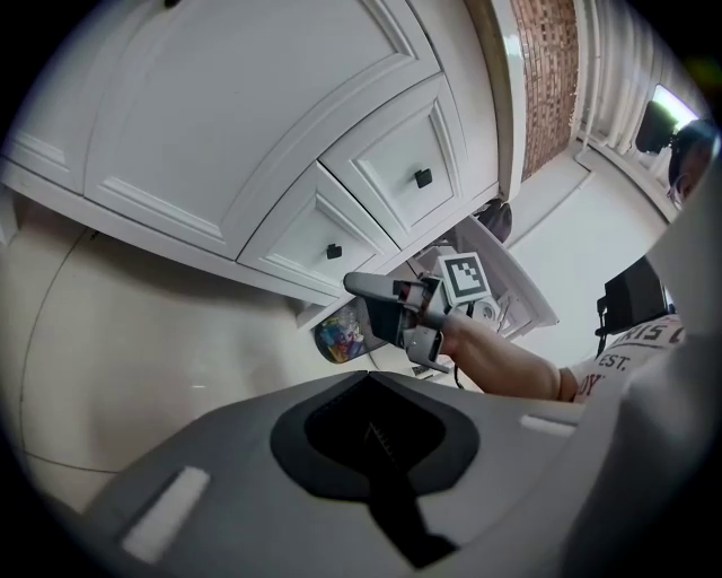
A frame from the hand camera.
Identify whichever of the spot at x=308, y=203 and the spot at x=301, y=359 lies farther from the camera. spot at x=301, y=359
Okay, the spot at x=254, y=171 versus the spot at x=451, y=173: which one's closer to the camera? spot at x=254, y=171
The spot at x=237, y=385 and the spot at x=271, y=213: distance in metres? Roughly is fine. Just the number. 0.39
From this vantage point, how far off is the spot at x=322, y=166 in metres? Roughly is fine. Just the number. 0.20
distance camera the spot at x=237, y=385
I need it in metres. Roughly is fine. Just the number. 0.31
Where along the depth axis is the spot at x=271, y=213, counting from the camera in metres? Roughly is fine. Just the number. 0.23
Estimate how far the spot at x=451, y=173 lies from the spot at x=254, y=171 in the physical scene. I need it in metres. Roughly is fine. Just the number. 0.34
